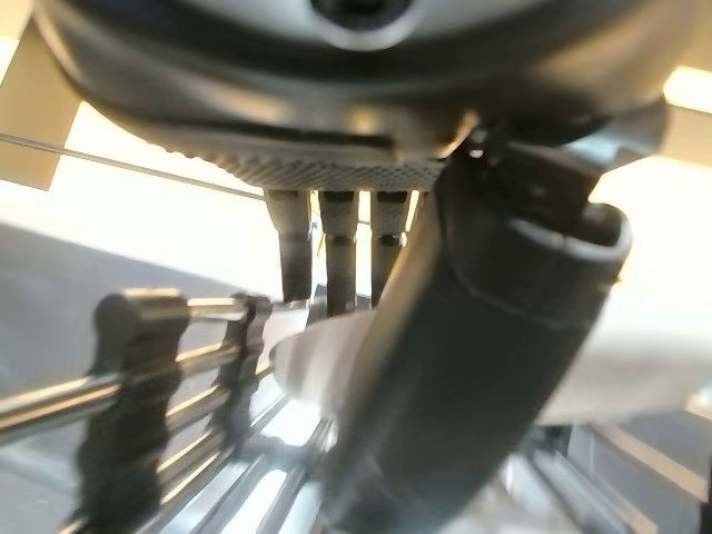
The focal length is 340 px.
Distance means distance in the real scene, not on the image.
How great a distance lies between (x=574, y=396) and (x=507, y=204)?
7.9cm

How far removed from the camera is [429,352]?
6.4 cm

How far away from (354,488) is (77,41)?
0.096 m

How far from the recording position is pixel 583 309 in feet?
0.200

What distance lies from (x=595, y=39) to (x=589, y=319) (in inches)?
1.76

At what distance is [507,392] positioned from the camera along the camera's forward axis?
6.6 centimetres

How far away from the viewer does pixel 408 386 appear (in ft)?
0.223

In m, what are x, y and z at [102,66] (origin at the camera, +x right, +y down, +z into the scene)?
(-0.039, -0.031, 0.049)

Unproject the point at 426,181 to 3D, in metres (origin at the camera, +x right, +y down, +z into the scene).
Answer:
(0.013, -0.023, 0.079)

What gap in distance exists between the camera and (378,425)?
0.244ft

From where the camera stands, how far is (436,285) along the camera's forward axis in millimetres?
61

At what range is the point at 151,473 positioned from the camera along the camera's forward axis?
0.087 metres

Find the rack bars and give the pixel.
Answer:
(135, 368)

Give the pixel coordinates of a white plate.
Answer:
[668,379]

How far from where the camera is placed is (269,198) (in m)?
0.113

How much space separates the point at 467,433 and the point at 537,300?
32 millimetres

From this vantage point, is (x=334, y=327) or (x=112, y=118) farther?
(x=334, y=327)

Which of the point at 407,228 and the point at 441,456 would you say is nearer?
the point at 441,456

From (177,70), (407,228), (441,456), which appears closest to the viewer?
(177,70)
